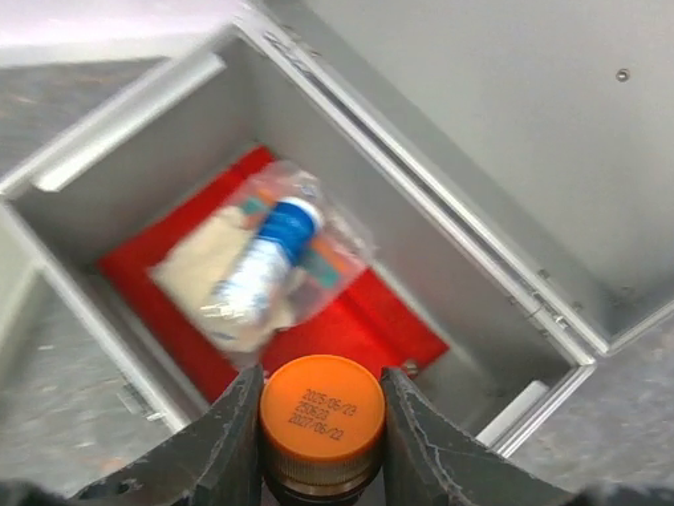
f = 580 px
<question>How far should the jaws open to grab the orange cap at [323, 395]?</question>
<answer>2.5 cm</answer>
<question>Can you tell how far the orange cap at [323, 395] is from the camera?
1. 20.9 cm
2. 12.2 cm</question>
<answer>2</answer>
